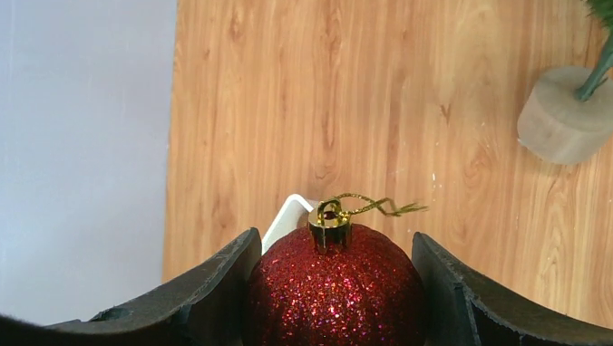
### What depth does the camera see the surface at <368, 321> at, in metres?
0.095 metres

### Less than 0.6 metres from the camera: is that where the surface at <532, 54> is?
Yes

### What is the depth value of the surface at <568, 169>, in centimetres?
36.5 centimetres

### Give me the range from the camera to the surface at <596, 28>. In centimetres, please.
35.9 centimetres

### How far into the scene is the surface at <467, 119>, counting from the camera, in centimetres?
42.6 centimetres

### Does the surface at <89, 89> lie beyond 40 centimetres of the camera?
Yes

